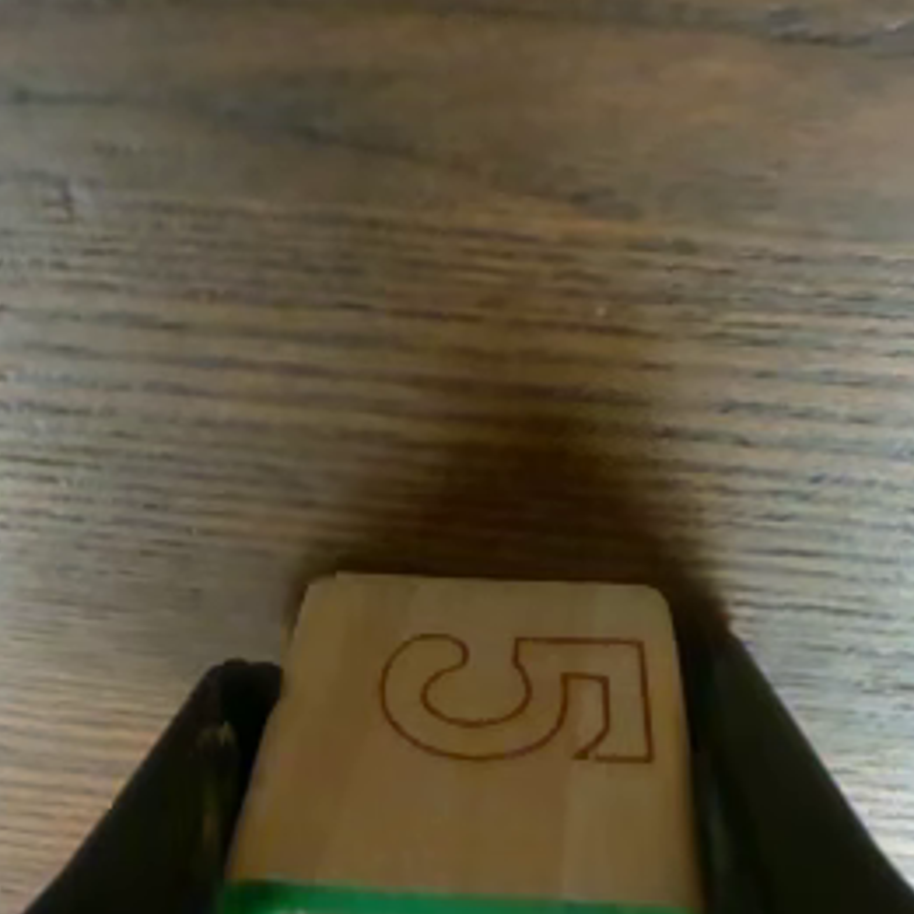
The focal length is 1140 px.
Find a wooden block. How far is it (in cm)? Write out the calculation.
Position in the image: (474, 744)
Edge pixels: (270, 720), (689, 755)
Apparent size = sqrt((689 - 270)^2 + (755 - 720)^2) = 420 px
Actual size: about 2.9 cm
Distance = focal length * actual size / apparent size = 1140 * 2.9 / 420 = 7.9 cm
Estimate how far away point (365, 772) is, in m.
0.074
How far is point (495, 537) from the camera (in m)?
0.091
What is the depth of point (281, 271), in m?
0.082
